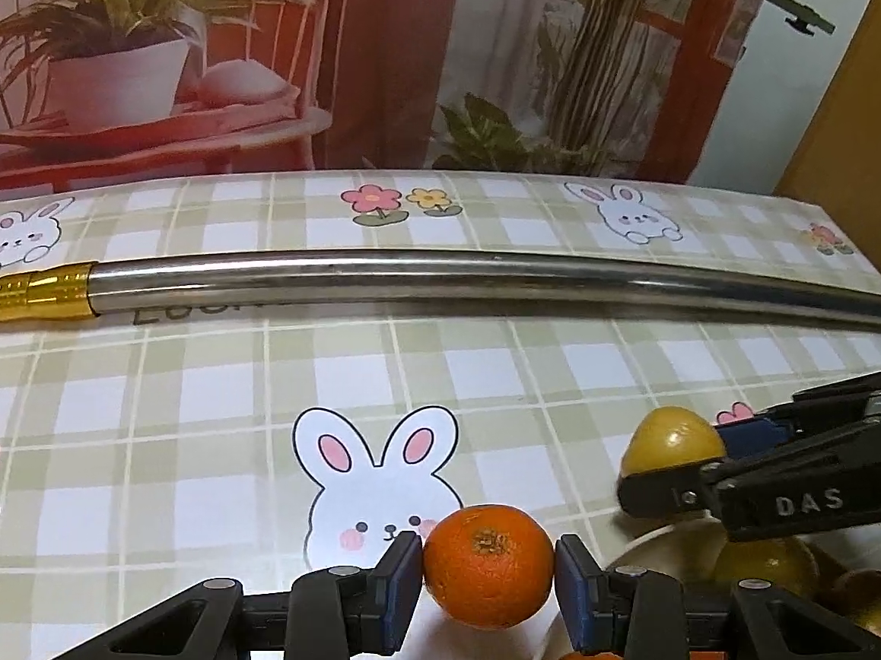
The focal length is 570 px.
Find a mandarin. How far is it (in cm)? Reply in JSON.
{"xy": [489, 566], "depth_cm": 14.1}
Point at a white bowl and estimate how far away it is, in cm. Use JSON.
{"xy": [637, 544], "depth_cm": 20.8}
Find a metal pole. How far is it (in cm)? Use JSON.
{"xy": [421, 274], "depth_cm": 28.7}
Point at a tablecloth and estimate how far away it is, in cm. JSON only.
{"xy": [192, 391], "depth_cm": 23.9}
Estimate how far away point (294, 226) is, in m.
0.329
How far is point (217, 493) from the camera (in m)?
0.213
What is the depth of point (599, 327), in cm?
32.5
